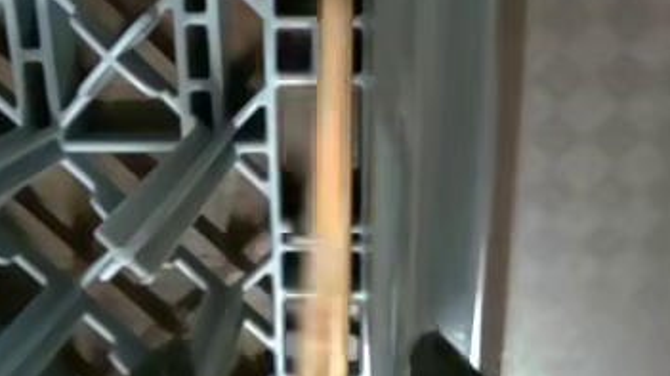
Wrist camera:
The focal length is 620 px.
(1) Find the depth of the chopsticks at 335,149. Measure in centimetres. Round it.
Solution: 18 cm
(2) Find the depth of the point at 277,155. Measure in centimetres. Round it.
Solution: 18 cm
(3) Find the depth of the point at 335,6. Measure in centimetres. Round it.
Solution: 16 cm
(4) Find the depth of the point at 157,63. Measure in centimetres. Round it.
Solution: 17 cm
